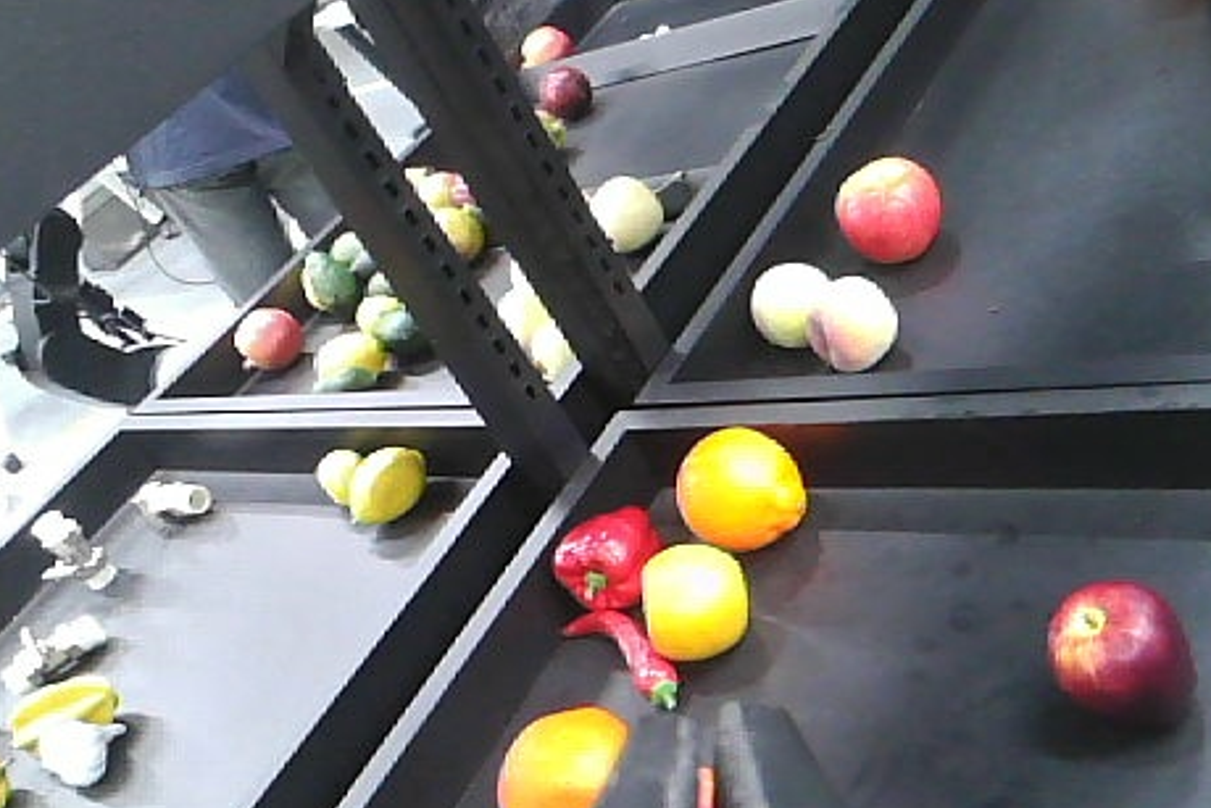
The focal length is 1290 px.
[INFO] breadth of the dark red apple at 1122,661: 7.5cm
